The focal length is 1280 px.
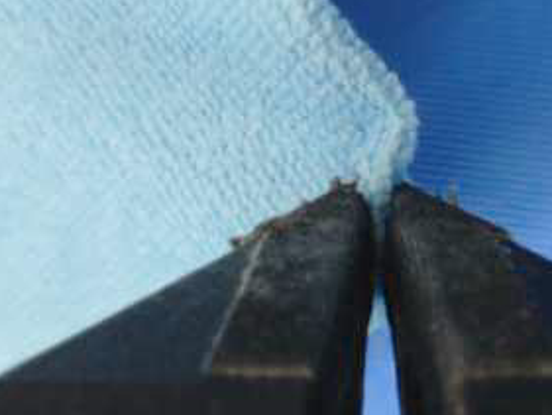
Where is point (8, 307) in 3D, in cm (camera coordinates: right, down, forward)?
(-4.0, 1.5, 19.7)

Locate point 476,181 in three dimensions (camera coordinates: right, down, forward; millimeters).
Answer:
(32, -4, 200)

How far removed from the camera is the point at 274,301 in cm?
10.6

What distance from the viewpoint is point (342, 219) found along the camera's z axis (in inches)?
5.41

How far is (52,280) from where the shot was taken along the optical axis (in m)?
0.20

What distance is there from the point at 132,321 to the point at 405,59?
0.355 ft

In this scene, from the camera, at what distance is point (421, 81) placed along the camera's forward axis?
199 millimetres

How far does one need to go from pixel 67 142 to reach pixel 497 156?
0.217 feet

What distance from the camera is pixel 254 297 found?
0.11 metres

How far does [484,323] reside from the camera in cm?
9.7

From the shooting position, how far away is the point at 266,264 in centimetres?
11.9

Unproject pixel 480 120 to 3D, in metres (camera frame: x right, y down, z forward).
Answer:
(0.032, -0.014, 0.199)

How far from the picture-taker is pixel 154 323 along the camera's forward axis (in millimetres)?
100

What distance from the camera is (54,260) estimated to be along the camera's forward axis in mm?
195
